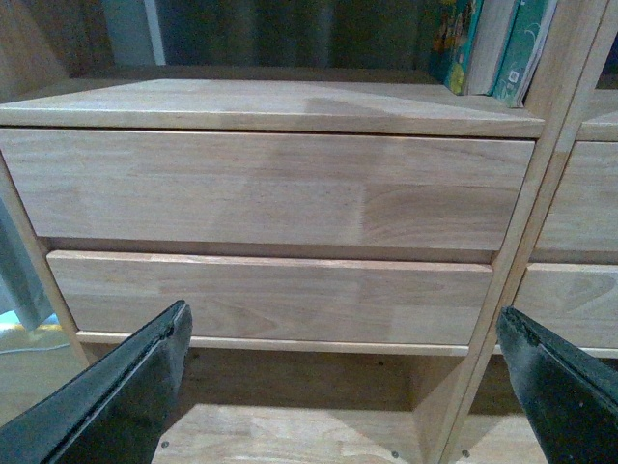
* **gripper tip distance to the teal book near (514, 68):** 0.423m.
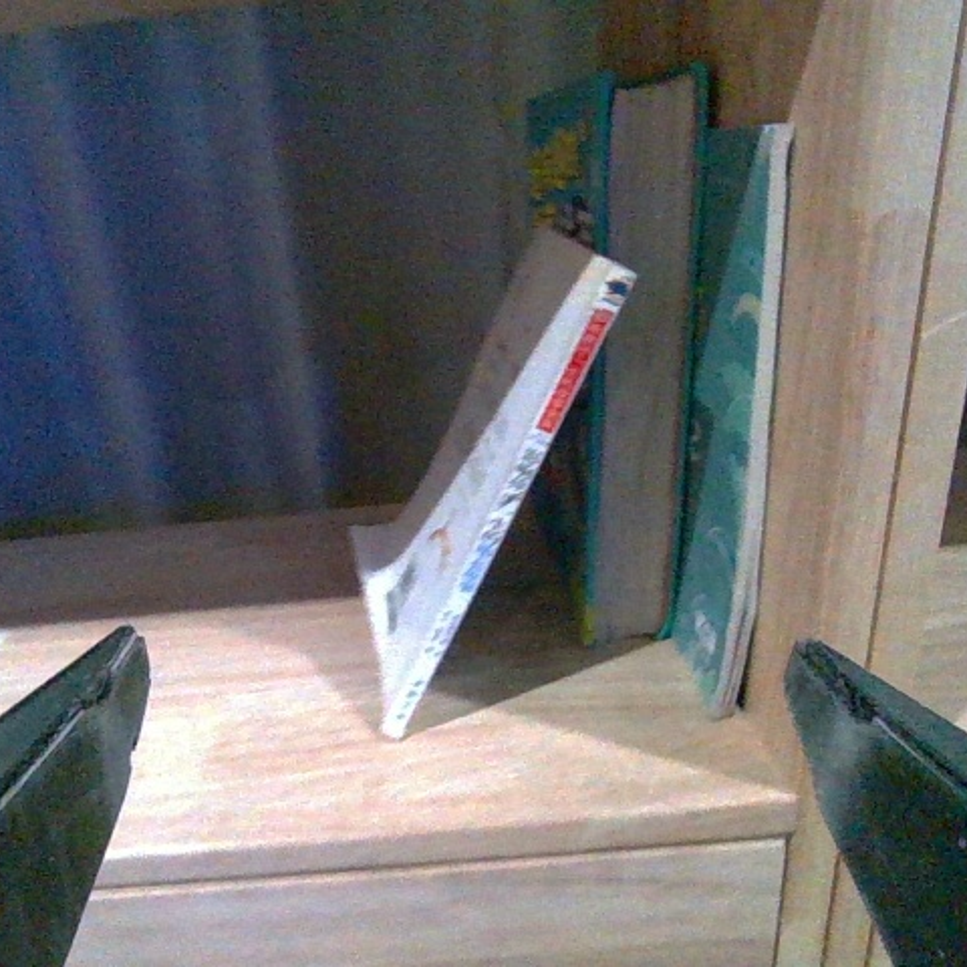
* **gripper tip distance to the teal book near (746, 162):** 0.232m.
